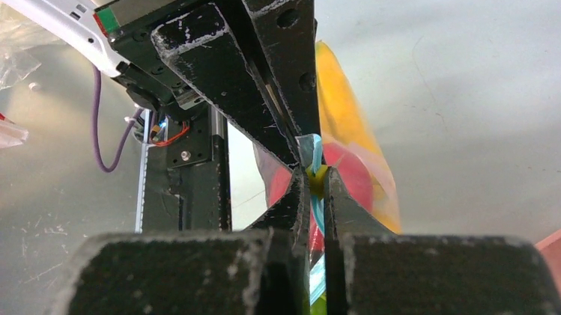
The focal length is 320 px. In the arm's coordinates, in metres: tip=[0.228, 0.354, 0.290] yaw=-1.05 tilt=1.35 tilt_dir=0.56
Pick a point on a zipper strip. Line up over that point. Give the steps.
Zipper strip: pixel (315, 152)
Where the gripper would land: (358, 249)
Error right in the image ≈ 0.000 m
Error up in the image ≈ 0.007 m
Image right, in the arm's axes = (cos(yaw), sin(yaw)) = (cos(-1.05), sin(-1.05)) = (0.498, -0.867)
Image up, in the arm's axes = (-sin(yaw), cos(yaw)) = (0.867, 0.498)
Move = error right · image right + error up · image up = 0.000 · (0.498, -0.867) + 0.007 · (0.867, 0.498) = (0.006, 0.003) m
Goal = tip + move = (0.228, 0.354) + (0.006, 0.003) = (0.234, 0.357) m
Distance to move = √(0.006² + 0.003²) = 0.007 m
Lined up before moving (within 0.02 m)? 0.007 < 0.02, so yes
